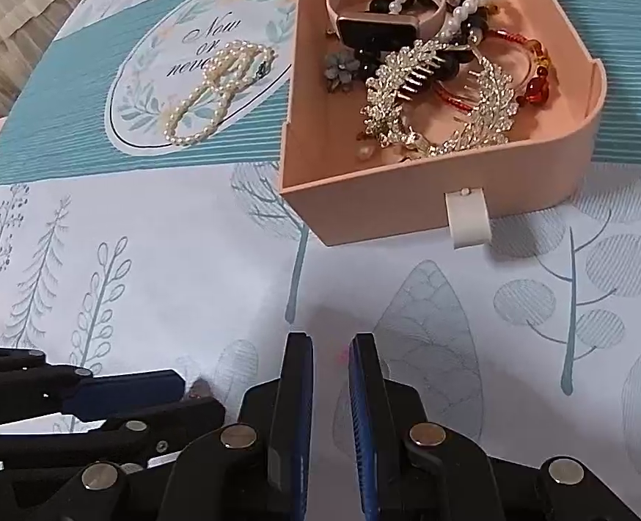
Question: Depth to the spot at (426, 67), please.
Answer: approximately 19.7 centimetres

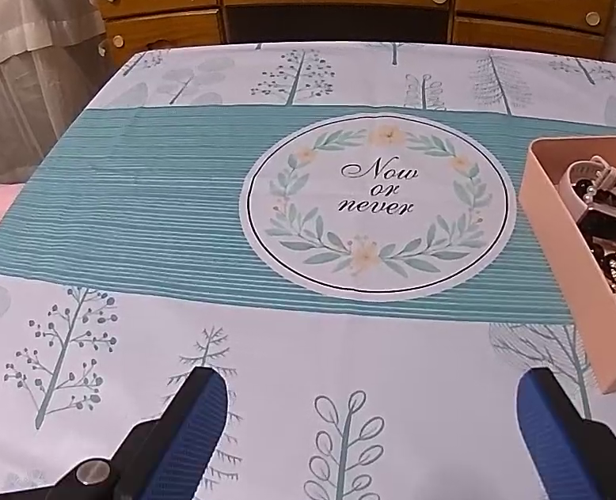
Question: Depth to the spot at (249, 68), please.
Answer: approximately 51.3 centimetres

